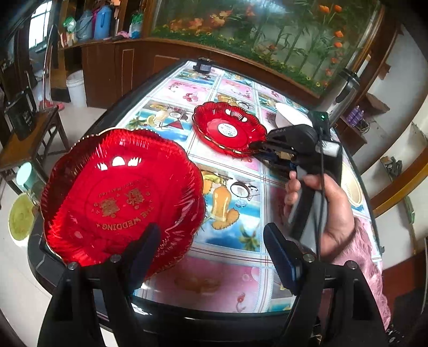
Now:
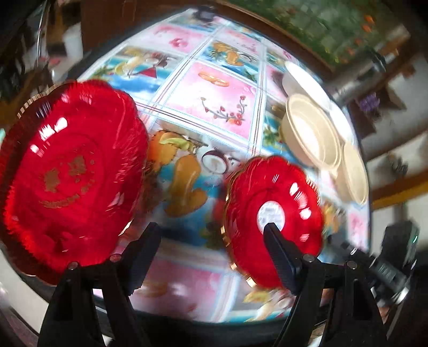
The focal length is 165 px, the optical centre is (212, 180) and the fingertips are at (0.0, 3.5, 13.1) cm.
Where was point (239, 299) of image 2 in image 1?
[276, 288]
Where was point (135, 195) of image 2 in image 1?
[196, 217]
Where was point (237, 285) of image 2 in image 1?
[273, 276]
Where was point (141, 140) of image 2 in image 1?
[195, 175]
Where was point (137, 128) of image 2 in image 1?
[190, 166]
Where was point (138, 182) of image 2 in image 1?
[197, 207]
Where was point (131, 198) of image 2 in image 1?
[192, 219]
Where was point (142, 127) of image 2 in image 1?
[194, 165]
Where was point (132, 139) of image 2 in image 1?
[187, 174]
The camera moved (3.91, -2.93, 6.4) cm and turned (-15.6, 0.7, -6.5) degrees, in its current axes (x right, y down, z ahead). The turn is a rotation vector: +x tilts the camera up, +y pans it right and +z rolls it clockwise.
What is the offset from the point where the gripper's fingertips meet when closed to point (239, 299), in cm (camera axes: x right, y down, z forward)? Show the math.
Same point in image 1: (276, 288)
Lens distortion: noticeable, but triangulation still works here
With the camera's turn undone = (276, 288) rotated by (15.6, -0.7, 6.5) degrees = (257, 237)
Parallax in y = 237 − 299 = -62 px
Pixels from centre = 237 − 180 = 57 px
Depth = (focal length × move down − pixels from centre × move ahead) ÷ parallax = (165 × (-2.93) − 57 × 6.4) ÷ (-62) = (-483.45 − 364.8) ÷ (-62) = -848.25 ÷ (-62) = 13.7 cm
Right of the camera ≈ 2.8 cm
Down from the camera ≈ 12.3 cm
From the fingertips = (right, down, depth) − fingertips = (2.8, 12.3, 13.7) − (0.0, 3.5, 13.1) = (2.8, 8.8, 0.6) cm
Between the fingers? no
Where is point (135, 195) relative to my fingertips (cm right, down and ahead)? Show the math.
Same point in image 1: (196, 217)
Lens distortion: too large to triangulate
Estimated depth ≈ 11.3 cm
Right of the camera ≈ -5.7 cm
Down from the camera ≈ 1.1 cm
From the fingertips = (right, down, depth) − fingertips = (-5.7, 1.1, 11.3) − (0.0, 3.5, 13.1) = (-5.7, -2.4, -1.8) cm
Between the fingers? no
